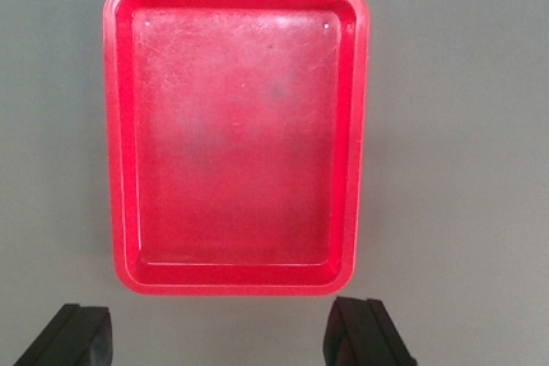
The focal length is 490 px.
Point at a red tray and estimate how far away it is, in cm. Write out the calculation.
Pixel: (235, 79)
Edges: (108, 137), (361, 139)
Size in the image = √((361 - 108)² + (139 - 137)²) = 253 px
True size ≈ 26.0 cm
Depth = focal length · true size / size in the image = 490 · 26.0 / 253 = 50.4 cm
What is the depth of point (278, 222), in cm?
56.0
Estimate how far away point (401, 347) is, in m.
0.15
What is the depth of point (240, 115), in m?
0.53
